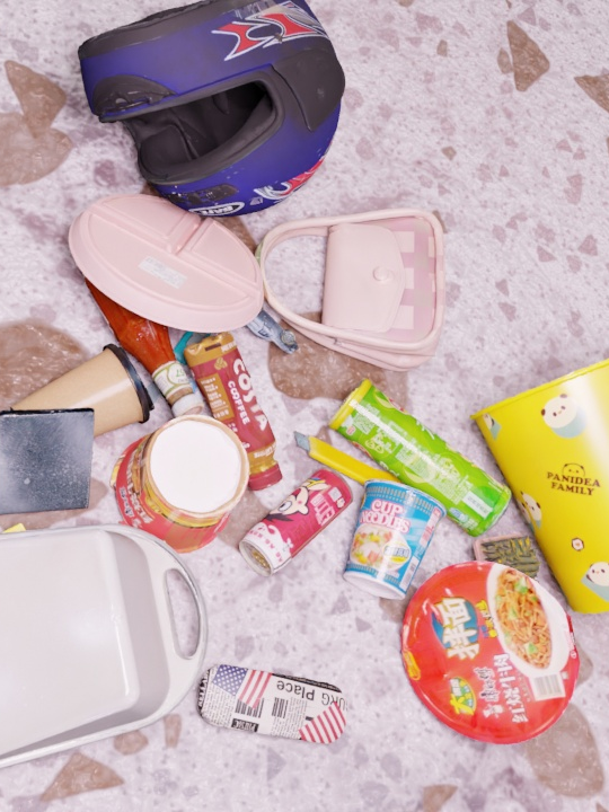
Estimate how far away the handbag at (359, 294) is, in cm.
125.0
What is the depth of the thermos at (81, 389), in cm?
108.7
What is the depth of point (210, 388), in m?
1.153
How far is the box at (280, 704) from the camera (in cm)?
106.7
